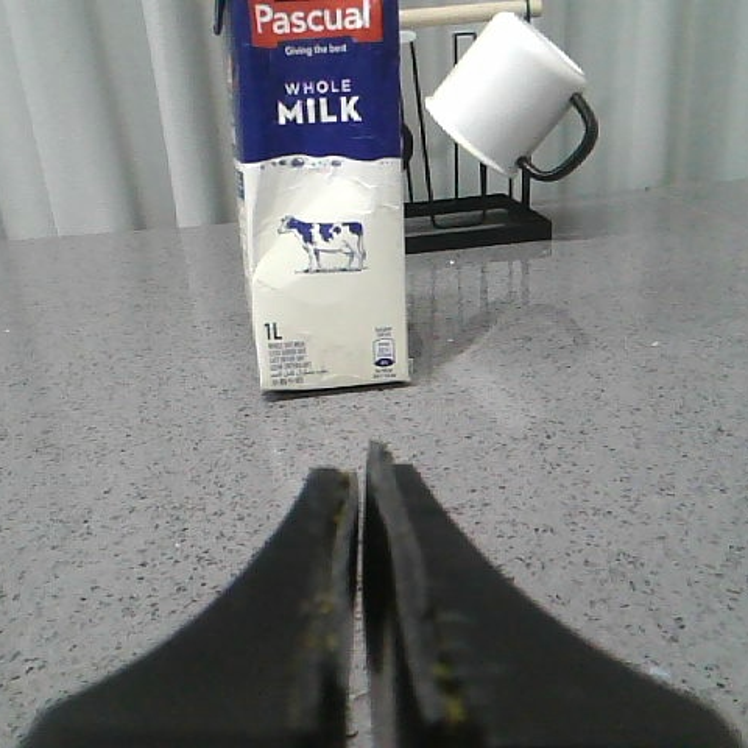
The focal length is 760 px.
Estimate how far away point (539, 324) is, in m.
0.439
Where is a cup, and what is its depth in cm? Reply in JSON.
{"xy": [511, 86], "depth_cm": 53.7}
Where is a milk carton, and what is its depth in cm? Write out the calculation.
Position in the image: (315, 63)
Opposite edges: (239, 195), (401, 191)
Span in pixels = √((401 - 239)² + (195 - 191)²) = 162 px
Physical span ≈ 7.1 cm
Distance = focal length × physical span / span in pixels = 760 × 7.1 / 162 = 33.3 cm
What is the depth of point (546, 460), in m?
0.300
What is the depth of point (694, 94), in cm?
77.0
